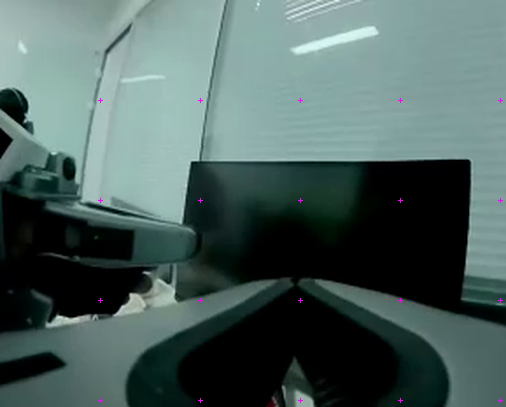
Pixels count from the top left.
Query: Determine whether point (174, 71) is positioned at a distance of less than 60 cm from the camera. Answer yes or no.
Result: no
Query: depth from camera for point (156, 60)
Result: 135.5 cm
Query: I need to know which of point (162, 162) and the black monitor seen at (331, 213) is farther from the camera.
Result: point (162, 162)
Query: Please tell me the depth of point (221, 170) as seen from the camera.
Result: 59.5 cm
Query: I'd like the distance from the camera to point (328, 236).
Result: 38.1 cm
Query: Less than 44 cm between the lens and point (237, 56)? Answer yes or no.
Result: no
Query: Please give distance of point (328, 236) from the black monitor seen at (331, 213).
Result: 3.4 cm
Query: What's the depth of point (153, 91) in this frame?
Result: 133.7 cm
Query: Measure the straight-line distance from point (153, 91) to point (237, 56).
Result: 71.5 cm
